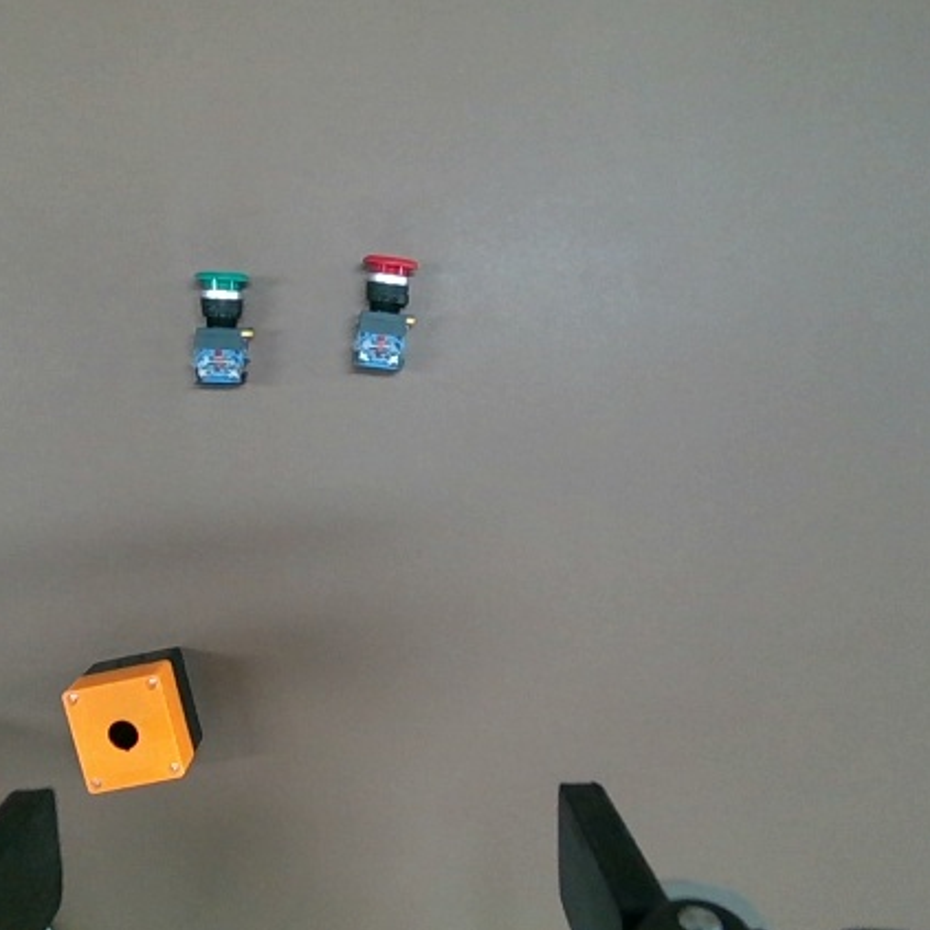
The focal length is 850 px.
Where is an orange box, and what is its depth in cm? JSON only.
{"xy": [133, 720], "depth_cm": 59.5}
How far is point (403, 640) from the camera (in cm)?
64.8
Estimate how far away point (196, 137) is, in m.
0.600
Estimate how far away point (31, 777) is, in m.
0.671
